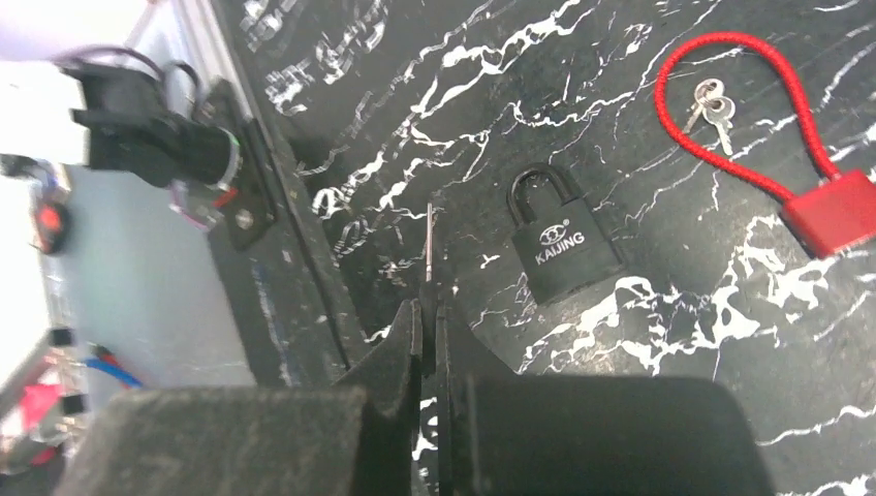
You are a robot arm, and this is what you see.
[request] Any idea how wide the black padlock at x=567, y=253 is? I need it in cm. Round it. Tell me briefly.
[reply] 5 cm or so.
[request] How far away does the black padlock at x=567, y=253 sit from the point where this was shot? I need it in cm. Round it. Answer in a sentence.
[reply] That's 26 cm.
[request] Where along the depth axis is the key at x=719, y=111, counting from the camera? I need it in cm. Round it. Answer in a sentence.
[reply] That's 25 cm.
